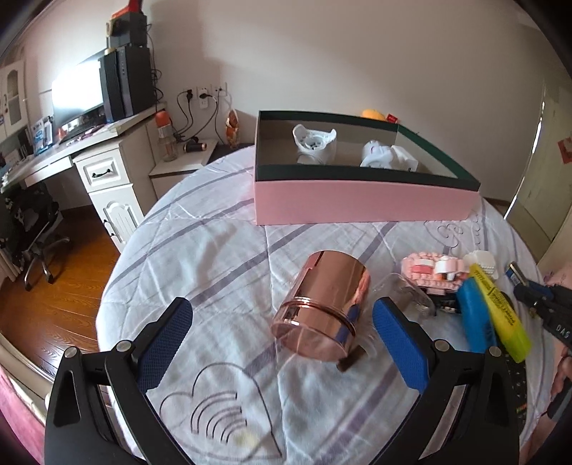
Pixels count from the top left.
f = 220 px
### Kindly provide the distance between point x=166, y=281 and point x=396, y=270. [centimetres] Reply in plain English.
From point x=166, y=281 to point x=396, y=270 it is 18.3 cm.

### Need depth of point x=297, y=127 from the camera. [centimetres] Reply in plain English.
Seen from the camera, point x=297, y=127 lies at a depth of 25.4 cm.

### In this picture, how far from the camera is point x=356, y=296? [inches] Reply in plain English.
In this image, the depth of point x=356, y=296 is roughly 4.3 in.

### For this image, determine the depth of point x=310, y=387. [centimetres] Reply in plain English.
The camera sees point x=310, y=387 at a depth of 10.0 cm.

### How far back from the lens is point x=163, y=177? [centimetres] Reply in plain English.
From the lens, point x=163, y=177 is about 91.8 cm away.

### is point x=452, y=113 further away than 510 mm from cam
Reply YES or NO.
YES

